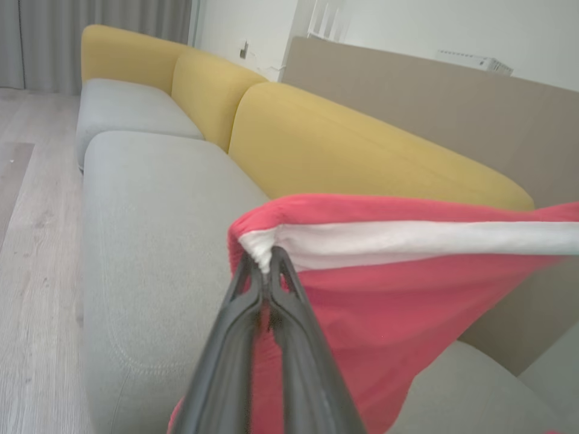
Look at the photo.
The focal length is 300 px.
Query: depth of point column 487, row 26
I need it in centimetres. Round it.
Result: about 104 cm
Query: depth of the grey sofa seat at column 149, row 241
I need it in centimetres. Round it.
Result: about 61 cm
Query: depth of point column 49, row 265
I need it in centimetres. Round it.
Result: about 89 cm
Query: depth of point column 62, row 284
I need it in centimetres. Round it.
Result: about 85 cm
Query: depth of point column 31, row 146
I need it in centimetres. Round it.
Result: about 155 cm
